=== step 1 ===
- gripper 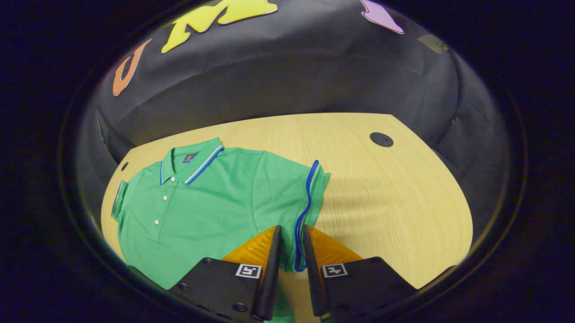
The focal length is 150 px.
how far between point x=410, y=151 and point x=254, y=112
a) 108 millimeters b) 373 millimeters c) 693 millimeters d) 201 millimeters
b
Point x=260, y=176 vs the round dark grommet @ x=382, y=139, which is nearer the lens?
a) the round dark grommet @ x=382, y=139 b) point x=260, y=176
b
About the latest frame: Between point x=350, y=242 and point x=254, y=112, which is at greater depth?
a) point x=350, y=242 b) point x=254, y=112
b
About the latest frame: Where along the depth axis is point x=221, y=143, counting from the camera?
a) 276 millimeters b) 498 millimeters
a
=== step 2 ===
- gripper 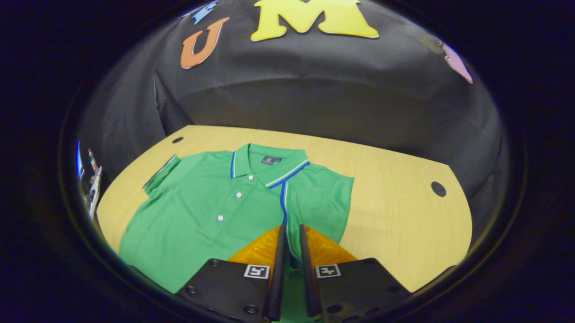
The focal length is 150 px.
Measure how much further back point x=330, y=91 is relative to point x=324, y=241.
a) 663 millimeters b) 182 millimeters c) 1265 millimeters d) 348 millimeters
b
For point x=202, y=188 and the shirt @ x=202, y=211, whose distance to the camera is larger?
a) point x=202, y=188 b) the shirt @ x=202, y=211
a
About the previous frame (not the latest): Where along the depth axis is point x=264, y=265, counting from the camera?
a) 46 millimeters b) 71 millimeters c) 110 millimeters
b
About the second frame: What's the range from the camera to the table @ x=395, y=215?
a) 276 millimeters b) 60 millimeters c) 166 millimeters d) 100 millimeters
c
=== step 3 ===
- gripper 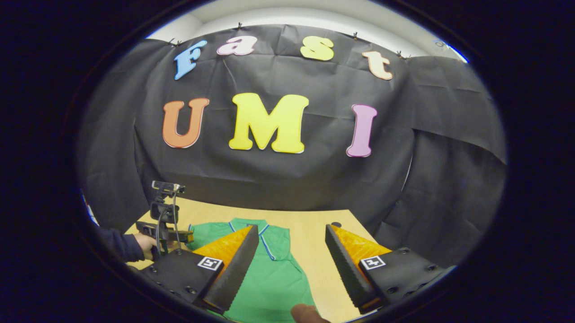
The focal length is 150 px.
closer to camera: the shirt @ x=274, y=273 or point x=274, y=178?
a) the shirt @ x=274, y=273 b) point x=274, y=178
a
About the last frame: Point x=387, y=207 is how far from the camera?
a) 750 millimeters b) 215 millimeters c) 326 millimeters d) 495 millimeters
a
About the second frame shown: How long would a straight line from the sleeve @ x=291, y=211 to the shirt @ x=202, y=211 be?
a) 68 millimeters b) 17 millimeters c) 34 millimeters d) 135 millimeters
d
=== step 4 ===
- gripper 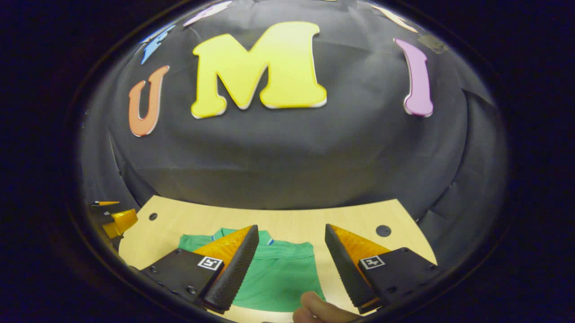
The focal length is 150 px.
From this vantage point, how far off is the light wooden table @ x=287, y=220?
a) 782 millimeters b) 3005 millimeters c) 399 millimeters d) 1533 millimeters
c
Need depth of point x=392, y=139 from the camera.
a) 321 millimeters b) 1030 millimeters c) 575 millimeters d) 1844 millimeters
a
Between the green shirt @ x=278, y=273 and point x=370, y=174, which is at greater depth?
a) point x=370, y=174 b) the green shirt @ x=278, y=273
a
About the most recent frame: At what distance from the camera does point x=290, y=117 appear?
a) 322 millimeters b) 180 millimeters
a
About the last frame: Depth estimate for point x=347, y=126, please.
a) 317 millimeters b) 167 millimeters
a
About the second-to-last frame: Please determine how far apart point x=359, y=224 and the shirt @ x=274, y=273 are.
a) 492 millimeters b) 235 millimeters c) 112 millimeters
a
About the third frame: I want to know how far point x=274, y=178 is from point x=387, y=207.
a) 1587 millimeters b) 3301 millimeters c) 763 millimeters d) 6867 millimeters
c
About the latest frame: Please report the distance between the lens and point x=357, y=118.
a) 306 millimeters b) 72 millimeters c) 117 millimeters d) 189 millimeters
a
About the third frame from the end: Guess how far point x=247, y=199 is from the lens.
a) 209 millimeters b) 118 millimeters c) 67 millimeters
a
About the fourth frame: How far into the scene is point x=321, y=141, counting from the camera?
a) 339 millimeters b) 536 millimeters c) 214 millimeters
a
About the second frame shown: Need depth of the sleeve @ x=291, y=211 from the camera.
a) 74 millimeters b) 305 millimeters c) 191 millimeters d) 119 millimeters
c
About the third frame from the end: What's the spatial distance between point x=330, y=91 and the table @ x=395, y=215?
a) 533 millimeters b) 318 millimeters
b
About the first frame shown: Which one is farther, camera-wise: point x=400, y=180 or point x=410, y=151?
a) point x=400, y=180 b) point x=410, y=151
b
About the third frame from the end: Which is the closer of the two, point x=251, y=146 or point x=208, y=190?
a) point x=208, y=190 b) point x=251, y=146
a
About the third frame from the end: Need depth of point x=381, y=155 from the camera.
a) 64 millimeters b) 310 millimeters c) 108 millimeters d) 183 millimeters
b
